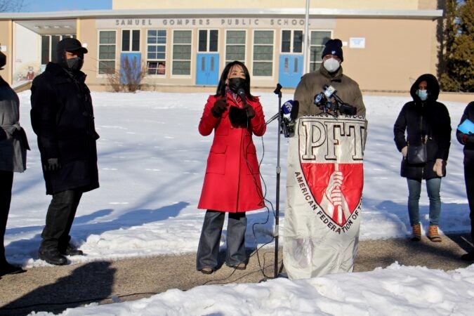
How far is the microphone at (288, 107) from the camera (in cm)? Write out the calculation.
Edge pixels: (287, 100), (287, 114)
Real span parallel to the image plane ≈ 11.6 cm
Span in pixels = 114 - 100 = 14 px
Focal length ≈ 610 px
Depth = focal length × real span / span in pixels = 610 × 11.6 / 14 = 505.4 cm
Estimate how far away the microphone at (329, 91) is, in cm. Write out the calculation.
Edge pixels: (324, 85), (333, 95)
Real span parallel to the image plane ≈ 10.9 cm
Span in pixels = √((333 - 324)² + (95 - 85)²) = 13 px
Depth = focal length × real span / span in pixels = 610 × 10.9 / 13 = 511.5 cm
